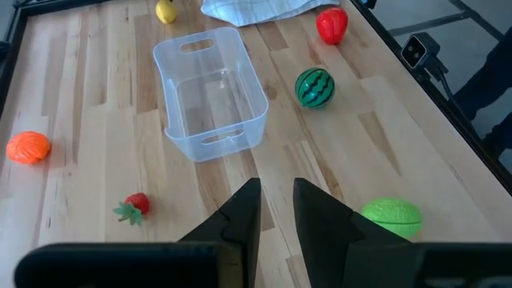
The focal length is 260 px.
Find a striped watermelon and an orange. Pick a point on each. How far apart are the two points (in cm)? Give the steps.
Striped watermelon: pixel (314, 87), depth ≈ 39.5 cm
Orange: pixel (29, 147), depth ≈ 38.6 cm
Gap in the image plane ≈ 44.1 cm
Depth gap = 39.5 - 38.6 = 0.9 cm
Distance = √(gap in the image plane² + depth gap²) = √(44.1² + 0.9²) = 44.1 cm
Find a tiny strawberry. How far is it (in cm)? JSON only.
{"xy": [134, 205], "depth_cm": 33.4}
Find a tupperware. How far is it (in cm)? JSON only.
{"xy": [210, 92], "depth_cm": 46.1}
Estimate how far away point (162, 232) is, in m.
0.34
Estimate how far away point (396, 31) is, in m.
0.54
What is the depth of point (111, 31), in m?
0.56
